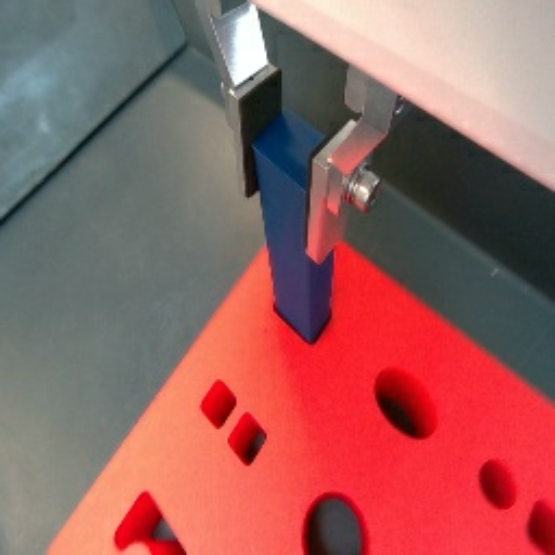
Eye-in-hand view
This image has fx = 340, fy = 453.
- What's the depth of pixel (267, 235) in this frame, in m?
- 0.171m
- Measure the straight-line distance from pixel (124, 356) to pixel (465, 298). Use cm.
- 28.1cm
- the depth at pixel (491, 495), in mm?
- 193mm
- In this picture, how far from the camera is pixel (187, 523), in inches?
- 7.5in
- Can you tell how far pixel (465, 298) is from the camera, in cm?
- 26.4cm
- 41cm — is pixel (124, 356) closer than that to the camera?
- yes
